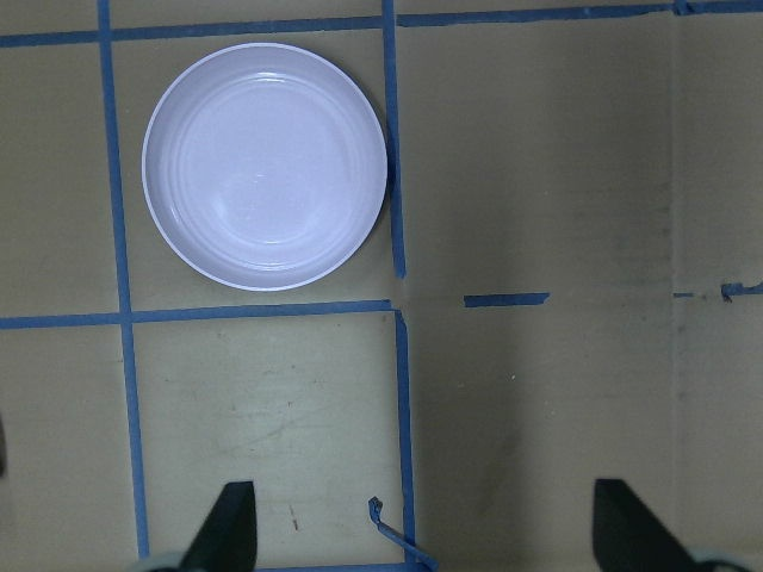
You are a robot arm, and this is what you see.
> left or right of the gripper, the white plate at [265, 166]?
Left
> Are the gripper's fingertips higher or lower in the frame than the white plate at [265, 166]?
Lower
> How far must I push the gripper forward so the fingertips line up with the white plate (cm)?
32.3cm
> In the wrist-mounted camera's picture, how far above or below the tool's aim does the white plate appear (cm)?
Up 12.8cm
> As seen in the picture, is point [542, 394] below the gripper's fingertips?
No
